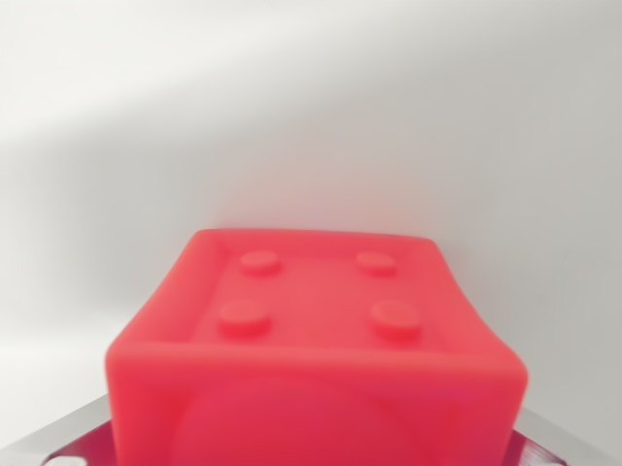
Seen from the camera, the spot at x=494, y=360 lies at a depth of 2.7 inches.
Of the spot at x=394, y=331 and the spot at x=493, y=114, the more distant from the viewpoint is the spot at x=493, y=114.
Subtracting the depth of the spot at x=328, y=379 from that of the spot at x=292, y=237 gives 1.4 inches.
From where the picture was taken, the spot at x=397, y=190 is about 4.3 inches away.
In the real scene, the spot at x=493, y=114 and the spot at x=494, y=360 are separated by 2.3 inches, point to point.
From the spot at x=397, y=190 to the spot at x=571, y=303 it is 2.0 inches.
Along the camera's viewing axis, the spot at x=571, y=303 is 4.6 inches out.
